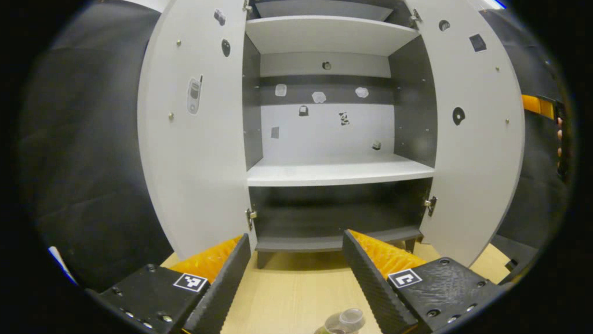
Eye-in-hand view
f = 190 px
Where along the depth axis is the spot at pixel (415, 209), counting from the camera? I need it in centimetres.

42.8 cm

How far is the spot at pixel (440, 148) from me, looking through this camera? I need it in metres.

0.325 m

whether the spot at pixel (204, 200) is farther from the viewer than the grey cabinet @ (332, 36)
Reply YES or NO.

NO

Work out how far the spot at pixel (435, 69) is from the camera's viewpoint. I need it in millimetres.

290 mm

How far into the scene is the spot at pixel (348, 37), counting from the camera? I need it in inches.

16.0 in

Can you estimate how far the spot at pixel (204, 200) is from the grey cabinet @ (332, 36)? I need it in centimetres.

55.7 cm

